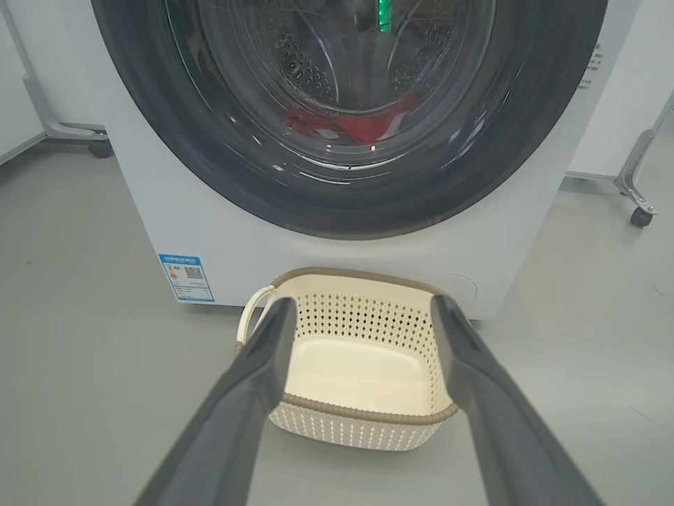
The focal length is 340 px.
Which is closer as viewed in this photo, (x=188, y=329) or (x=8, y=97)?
(x=188, y=329)

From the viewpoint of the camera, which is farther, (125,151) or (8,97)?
(8,97)

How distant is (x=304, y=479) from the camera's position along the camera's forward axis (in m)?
0.43

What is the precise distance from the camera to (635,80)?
0.85 metres

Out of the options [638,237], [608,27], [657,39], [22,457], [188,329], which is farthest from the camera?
[638,237]

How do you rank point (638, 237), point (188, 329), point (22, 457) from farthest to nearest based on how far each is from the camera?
point (638, 237)
point (188, 329)
point (22, 457)

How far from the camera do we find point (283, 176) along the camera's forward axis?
16.48 inches

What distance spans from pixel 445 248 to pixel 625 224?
834 millimetres

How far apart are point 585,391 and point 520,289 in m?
0.25

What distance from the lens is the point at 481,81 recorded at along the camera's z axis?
0.37 meters

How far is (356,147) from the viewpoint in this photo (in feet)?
1.45

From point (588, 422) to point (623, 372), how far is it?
5.86 inches

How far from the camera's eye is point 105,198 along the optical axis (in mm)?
938

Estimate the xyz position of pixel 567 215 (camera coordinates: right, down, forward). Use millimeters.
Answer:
(683, -112, 973)

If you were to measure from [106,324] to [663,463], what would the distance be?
0.92 meters

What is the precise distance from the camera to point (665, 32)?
2.536 ft

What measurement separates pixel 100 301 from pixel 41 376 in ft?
0.53

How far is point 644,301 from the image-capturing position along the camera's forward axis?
70.6 centimetres

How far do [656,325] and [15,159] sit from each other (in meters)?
1.77

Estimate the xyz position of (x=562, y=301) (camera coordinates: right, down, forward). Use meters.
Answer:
(0.482, 0.103, 0.697)

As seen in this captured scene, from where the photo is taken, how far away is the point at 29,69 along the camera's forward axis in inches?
38.65

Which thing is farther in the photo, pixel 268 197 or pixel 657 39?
pixel 657 39

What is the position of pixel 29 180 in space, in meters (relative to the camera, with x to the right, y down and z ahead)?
(-0.863, -0.205, 0.997)
